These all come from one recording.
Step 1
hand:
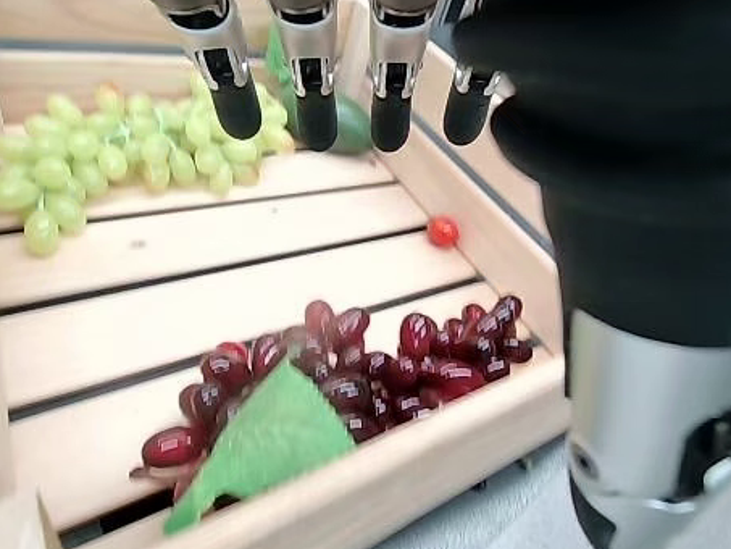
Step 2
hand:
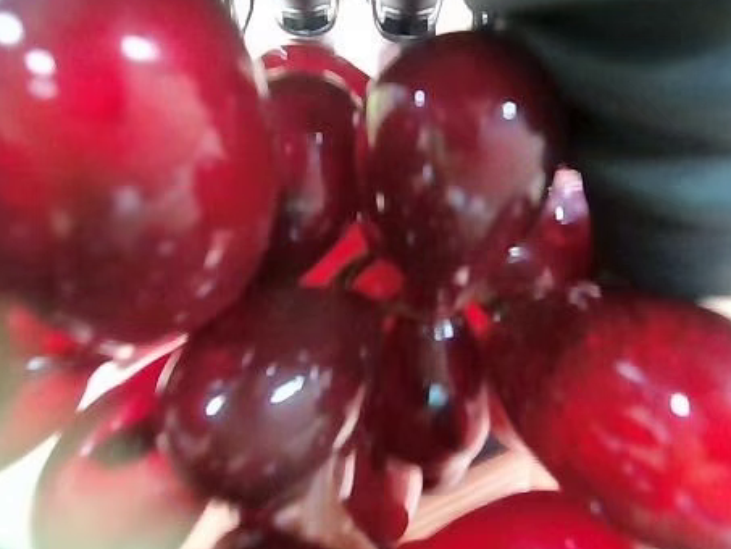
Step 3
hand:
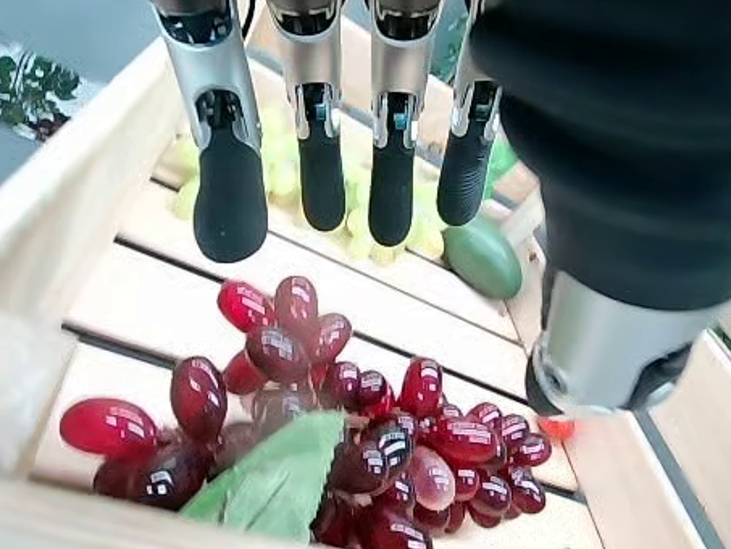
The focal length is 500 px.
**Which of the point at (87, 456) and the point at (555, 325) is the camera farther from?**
The point at (87, 456)

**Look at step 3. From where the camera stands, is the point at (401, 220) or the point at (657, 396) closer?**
The point at (657, 396)

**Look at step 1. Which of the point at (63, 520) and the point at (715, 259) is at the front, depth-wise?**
The point at (715, 259)

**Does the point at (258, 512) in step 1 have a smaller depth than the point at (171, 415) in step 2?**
No

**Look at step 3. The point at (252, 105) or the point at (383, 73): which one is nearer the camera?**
The point at (252, 105)

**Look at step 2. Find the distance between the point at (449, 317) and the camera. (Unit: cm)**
Approx. 7.9 centimetres

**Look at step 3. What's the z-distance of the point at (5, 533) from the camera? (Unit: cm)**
Approx. 7.0 centimetres

